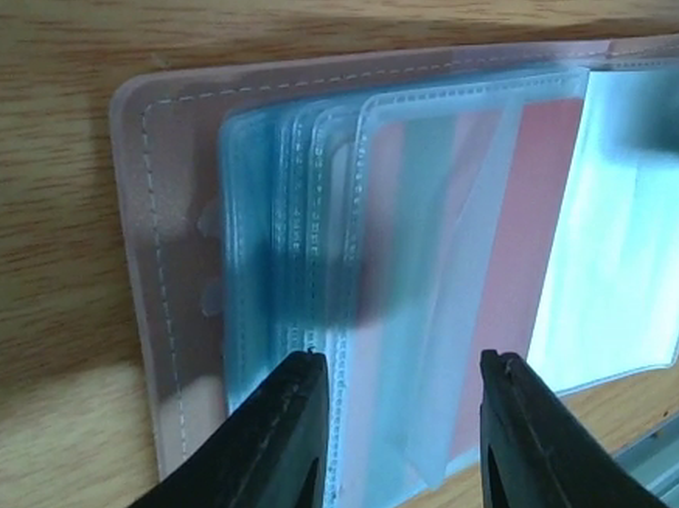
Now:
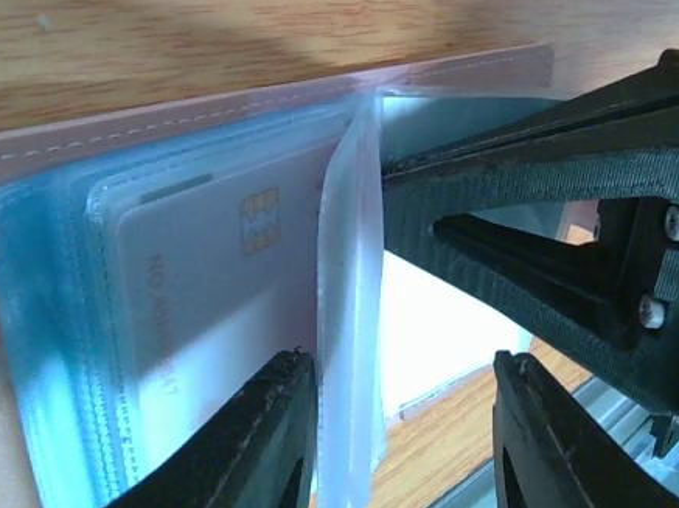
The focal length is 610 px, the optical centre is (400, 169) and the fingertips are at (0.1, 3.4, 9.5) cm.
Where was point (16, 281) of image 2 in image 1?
[247, 207]
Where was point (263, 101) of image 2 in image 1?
[463, 60]
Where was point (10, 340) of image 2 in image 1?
[229, 268]
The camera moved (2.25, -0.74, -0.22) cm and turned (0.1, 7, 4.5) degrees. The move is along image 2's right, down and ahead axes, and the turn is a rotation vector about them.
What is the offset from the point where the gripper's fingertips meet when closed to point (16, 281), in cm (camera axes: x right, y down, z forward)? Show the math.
Same point in image 1: (247, 207)
Lens distortion: small
Without the rotation = (247, 207) rotated by (-0.1, -7, -4.5) degrees = (169, 225)
Parallax in x = 169 − 16 = 153 px
Pixels from centre = 169 − 400 = -231 px
Depth = (focal length × move right − pixels from centre × move ahead) ÷ parallax = (610 × 2.25 − (-231) × (-0.22)) ÷ 153 = (1372.5 − 50.82) ÷ 153 = 1321.68 ÷ 153 = 8.6 cm
Right of the camera = (x − centre x) × depth ÷ focal length = (16 − 400) × 8.6 ÷ 610 = -5.4 cm
Down from the camera = (y − centre y) × depth ÷ focal length = (281 − 169) × 8.6 ÷ 610 = 1.6 cm
From the fingertips = (right, down, depth) − fingertips = (-5.4, 1.6, 8.6) − (0.1, 3.4, 9.5) = (-5.5, -1.8, -0.9) cm
Between the fingers? no
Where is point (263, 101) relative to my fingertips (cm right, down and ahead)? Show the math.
Same point in image 1: (463, 60)
Lens distortion: small
Without the rotation = (463, 60) rotated by (-0.1, -7, -4.5) degrees = (380, 60)
Parallax in x = 380 − 263 = 117 px
Pixels from centre = 380 − 400 = -20 px
Depth = (focal length × move right − pixels from centre × move ahead) ÷ parallax = (610 × 2.25 − (-20) × (-0.22)) ÷ 117 = (1372.5 − 4.4) ÷ 117 = 1368.1 ÷ 117 = 11.7 cm
Right of the camera = (x − centre x) × depth ÷ focal length = (263 − 400) × 11.7 ÷ 610 = -2.6 cm
Down from the camera = (y − centre y) × depth ÷ focal length = (101 − 169) × 11.7 ÷ 610 = -1.3 cm
From the fingertips = (right, down, depth) − fingertips = (-2.6, -1.3, 11.7) − (0.1, 3.4, 9.5) = (-2.7, -4.7, 2.2) cm
Between the fingers? no
